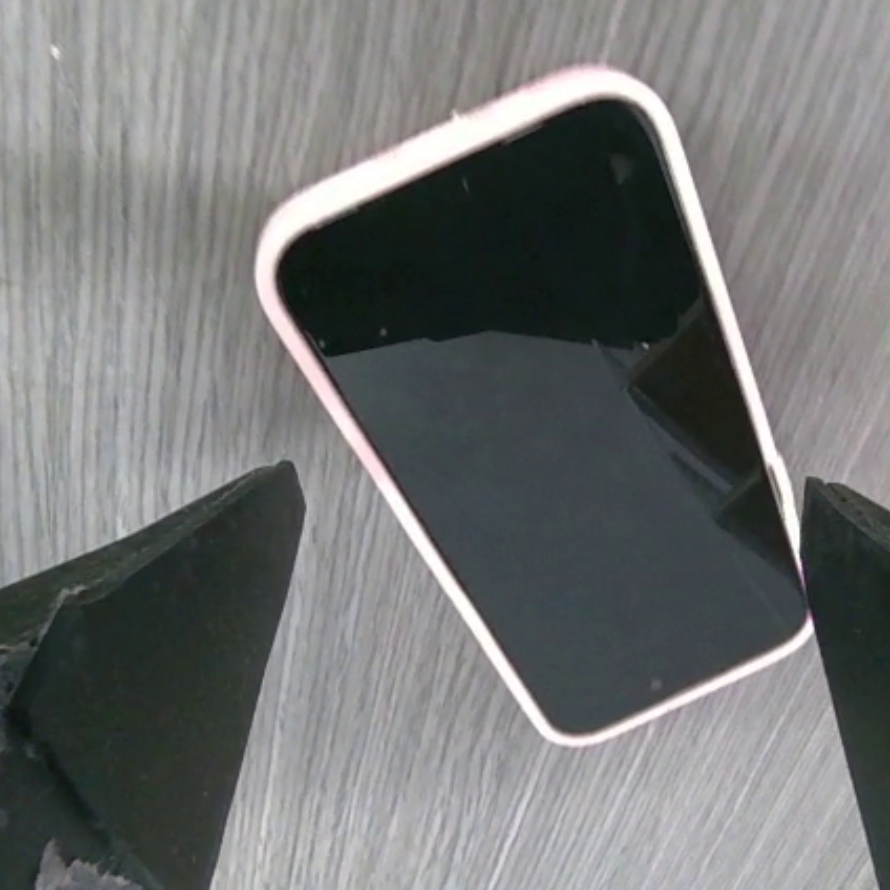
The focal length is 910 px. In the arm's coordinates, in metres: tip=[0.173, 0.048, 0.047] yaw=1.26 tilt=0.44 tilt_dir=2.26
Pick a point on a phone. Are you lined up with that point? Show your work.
Phone: pixel (492, 280)
Going straight down, the gripper lands at: (507, 402)
Error right in the picture: about -0.002 m
Error up in the picture: about 0.026 m
Picture right, in the arm's axes = (cos(yaw), sin(yaw)) = (cos(1.26), sin(1.26)) = (0.306, 0.952)
Picture up, in the arm's axes = (-sin(yaw), cos(yaw)) = (-0.952, 0.306)
Move = error right * picture right + error up * picture up = -0.002 * (0.306, 0.952) + 0.026 * (-0.952, 0.306) = (-0.025, 0.006) m
Goal = tip + move = (0.173, 0.048) + (-0.025, 0.006) = (0.148, 0.054) m
Distance to move = sqrt((-0.025)^2 + 0.006^2) = 0.026 m
Lined up (within 0.02 m)? 0.026 >= 0.02, so no
